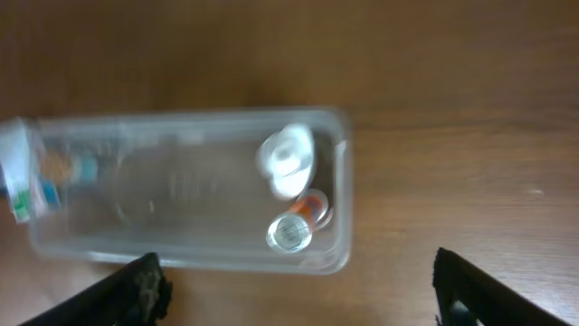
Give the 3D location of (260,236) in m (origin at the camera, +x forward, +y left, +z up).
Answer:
(0.347, 0.032, -0.089)

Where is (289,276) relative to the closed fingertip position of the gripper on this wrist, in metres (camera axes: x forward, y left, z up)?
(0.245, -0.004, -0.098)

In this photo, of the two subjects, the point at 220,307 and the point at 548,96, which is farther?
the point at 220,307

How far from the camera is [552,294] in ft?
0.933

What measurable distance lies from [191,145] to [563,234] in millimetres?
408

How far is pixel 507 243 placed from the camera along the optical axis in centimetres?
29.3

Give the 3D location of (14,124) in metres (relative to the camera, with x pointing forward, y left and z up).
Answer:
(0.431, 0.403, 0.055)

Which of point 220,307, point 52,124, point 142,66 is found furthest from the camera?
point 52,124

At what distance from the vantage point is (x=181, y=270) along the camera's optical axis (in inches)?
14.52

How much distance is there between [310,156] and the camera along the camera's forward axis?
0.239 metres

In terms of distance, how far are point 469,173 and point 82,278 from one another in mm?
504

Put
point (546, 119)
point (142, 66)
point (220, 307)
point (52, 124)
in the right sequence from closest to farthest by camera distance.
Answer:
point (546, 119)
point (220, 307)
point (142, 66)
point (52, 124)

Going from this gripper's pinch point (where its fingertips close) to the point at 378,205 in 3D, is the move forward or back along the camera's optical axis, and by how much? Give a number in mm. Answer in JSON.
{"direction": "forward", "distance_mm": 225}

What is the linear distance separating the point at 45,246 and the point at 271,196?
0.343 m

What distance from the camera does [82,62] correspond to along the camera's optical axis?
0.408 metres

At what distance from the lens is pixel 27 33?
0.430 meters

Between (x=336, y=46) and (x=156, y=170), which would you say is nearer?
(x=336, y=46)

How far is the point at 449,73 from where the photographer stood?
30.8 cm

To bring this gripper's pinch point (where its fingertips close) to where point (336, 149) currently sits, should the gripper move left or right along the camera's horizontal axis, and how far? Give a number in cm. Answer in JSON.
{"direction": "right", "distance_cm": 5.6}

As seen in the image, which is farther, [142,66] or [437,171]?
[142,66]

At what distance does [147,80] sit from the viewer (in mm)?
385

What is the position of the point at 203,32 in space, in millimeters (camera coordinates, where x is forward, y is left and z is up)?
(370, 106, 164)

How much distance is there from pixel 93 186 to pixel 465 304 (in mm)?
451

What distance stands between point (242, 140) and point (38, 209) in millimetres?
293

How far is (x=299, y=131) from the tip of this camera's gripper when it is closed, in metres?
0.156

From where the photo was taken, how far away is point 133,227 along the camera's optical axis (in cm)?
38.5

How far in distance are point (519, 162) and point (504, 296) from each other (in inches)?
11.81
